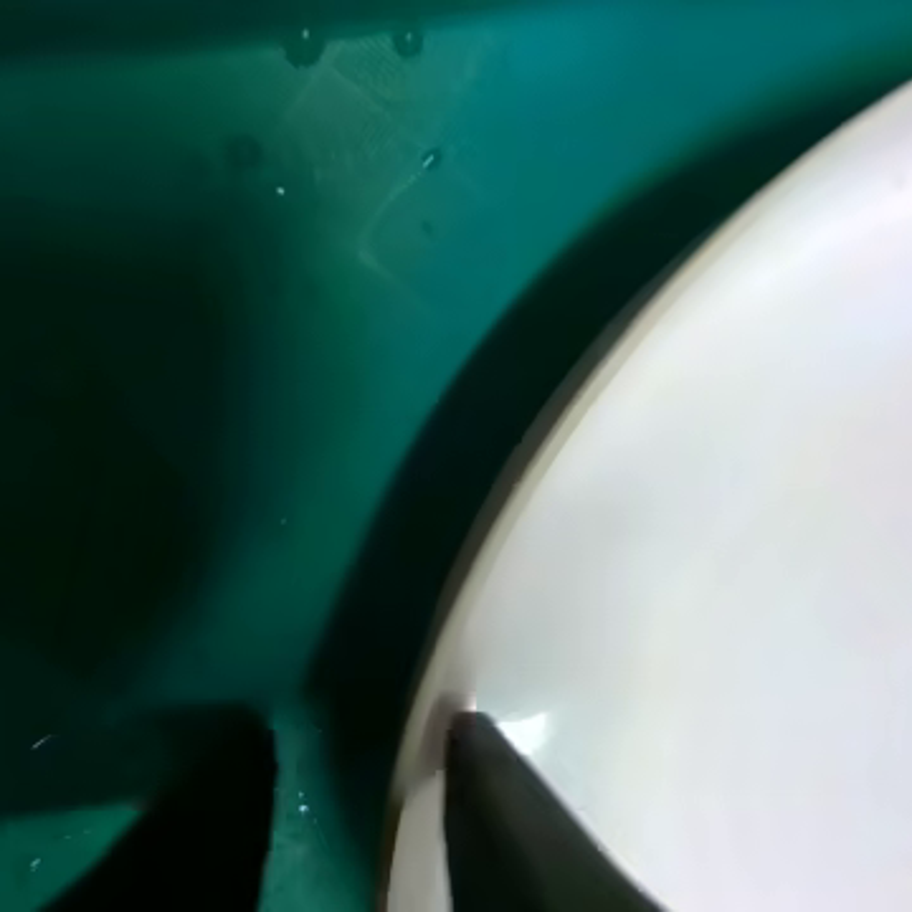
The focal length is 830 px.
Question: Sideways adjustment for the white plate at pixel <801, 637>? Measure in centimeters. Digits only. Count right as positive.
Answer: 6.3

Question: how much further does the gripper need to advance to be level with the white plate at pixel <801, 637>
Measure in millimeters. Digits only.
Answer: 21

